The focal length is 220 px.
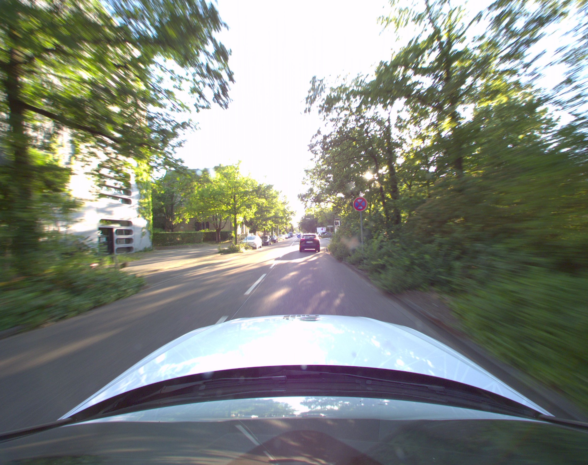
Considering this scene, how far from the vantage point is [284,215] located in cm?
5096

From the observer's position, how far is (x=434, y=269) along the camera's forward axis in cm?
488

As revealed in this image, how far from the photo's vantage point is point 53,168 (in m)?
6.19

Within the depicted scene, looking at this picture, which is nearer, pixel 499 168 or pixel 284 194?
pixel 499 168

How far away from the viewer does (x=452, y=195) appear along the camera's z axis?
17.9ft

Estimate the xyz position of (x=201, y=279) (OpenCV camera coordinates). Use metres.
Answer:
(-3.51, 1.72, 7.96)

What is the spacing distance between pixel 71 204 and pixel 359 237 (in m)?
11.9

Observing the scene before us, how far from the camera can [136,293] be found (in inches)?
246

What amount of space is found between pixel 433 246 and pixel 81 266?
9.00m

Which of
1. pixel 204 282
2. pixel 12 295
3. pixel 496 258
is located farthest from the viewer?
pixel 204 282

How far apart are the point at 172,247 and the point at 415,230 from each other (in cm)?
2932

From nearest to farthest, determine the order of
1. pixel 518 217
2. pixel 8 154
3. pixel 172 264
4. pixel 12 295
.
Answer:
pixel 518 217
pixel 8 154
pixel 12 295
pixel 172 264

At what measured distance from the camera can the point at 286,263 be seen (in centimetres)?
1129

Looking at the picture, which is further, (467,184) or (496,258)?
(467,184)

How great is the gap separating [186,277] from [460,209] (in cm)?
905

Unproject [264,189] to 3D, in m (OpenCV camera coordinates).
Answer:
(-3.28, -4.06, 21.48)

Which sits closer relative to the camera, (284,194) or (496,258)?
(496,258)

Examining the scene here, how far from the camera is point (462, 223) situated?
14.8ft

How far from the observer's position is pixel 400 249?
23.8 ft

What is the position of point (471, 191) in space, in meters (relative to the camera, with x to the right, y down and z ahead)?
(4.57, -1.02, 5.80)

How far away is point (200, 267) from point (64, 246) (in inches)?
226

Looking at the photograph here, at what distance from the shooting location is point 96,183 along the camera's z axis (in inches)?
364

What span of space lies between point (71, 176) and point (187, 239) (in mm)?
26829
